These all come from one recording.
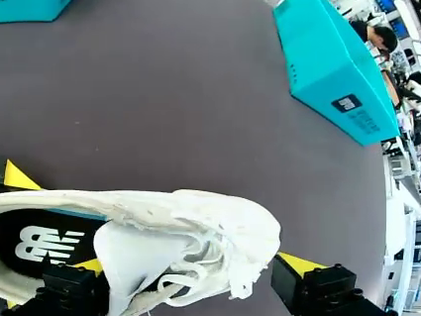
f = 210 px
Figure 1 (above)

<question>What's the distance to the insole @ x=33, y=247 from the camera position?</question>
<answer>~103mm.</answer>
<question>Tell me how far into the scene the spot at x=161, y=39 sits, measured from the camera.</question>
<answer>~252mm.</answer>
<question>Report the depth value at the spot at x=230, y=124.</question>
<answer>~270mm.</answer>
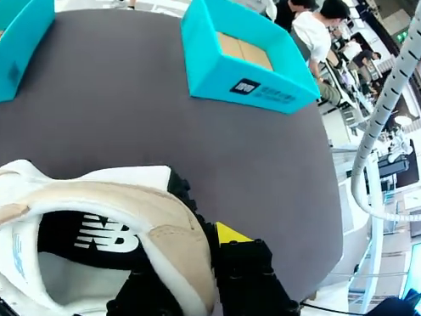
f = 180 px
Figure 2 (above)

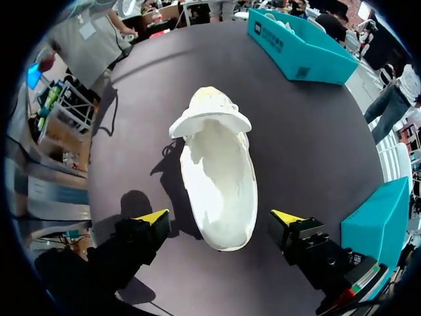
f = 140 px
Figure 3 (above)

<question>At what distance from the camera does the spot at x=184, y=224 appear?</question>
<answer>~238mm.</answer>
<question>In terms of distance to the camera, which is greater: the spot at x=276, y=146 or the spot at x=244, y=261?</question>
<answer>The spot at x=276, y=146.</answer>
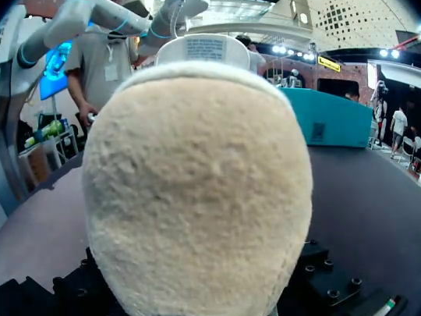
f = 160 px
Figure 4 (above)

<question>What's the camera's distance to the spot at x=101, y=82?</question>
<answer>~663mm.</answer>
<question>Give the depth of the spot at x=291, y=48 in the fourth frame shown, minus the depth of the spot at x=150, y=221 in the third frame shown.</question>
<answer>4731mm.</answer>
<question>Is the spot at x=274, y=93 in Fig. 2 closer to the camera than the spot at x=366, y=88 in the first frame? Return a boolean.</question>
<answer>False</answer>
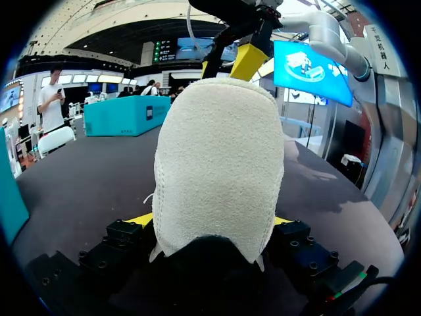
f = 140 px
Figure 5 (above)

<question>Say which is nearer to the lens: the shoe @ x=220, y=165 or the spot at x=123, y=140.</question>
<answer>The shoe @ x=220, y=165.</answer>
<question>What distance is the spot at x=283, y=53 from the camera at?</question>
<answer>~1095mm.</answer>
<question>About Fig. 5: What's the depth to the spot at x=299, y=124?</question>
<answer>~1997mm.</answer>
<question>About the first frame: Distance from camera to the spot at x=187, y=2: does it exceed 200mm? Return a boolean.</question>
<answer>True</answer>
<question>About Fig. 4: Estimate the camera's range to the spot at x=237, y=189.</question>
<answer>~43mm.</answer>
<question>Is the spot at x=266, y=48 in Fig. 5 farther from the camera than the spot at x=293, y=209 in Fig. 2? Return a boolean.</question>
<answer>False</answer>
